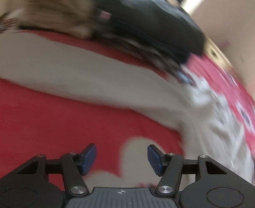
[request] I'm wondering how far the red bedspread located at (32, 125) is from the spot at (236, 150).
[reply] Approximately 51.8 centimetres.
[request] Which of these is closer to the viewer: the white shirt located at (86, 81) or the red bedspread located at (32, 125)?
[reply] The red bedspread.
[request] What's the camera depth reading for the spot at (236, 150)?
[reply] Approximately 35.4 centimetres.
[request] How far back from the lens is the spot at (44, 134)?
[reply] Approximately 16.2 centimetres.
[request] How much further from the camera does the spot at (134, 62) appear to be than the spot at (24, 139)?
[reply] Approximately 21.4 centimetres.
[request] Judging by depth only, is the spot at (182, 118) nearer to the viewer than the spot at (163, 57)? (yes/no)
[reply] Yes.
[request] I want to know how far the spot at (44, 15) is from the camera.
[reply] Approximately 25.2 centimetres.
